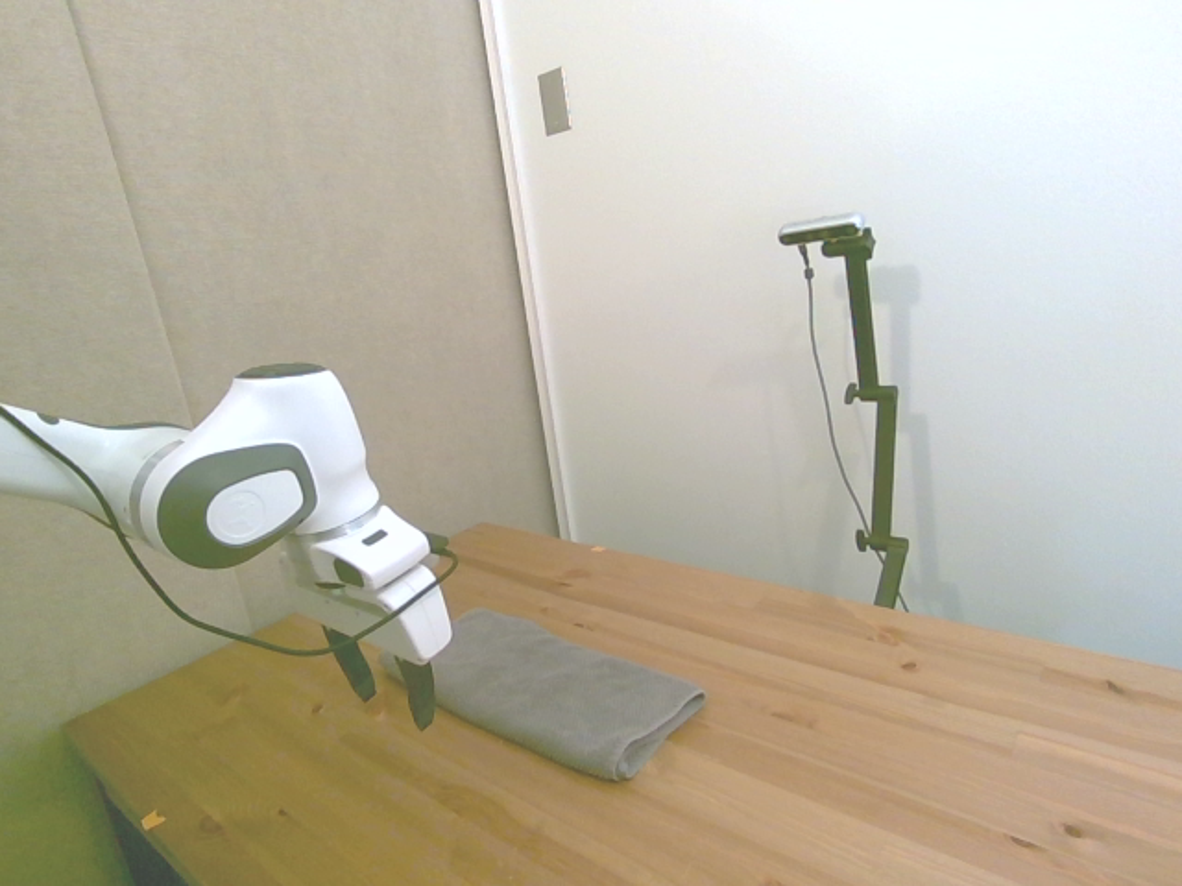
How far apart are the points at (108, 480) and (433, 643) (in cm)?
27.9
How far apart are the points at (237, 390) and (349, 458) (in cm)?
9.9
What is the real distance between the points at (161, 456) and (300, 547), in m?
0.127
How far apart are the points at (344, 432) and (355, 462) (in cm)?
2.7
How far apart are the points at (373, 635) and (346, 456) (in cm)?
16.5
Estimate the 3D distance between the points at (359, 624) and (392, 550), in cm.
10.3
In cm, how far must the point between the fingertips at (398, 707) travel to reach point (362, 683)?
4.5
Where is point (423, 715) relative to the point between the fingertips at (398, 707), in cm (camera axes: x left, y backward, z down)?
-3.4, 3.8, -0.7
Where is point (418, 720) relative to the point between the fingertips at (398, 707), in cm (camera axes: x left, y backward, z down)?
-3.0, 4.2, -0.3
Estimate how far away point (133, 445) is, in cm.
57.1
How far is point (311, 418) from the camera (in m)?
0.572
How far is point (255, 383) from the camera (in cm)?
55.9
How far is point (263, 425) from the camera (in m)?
0.549
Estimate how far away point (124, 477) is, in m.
0.548
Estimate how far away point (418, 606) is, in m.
0.600
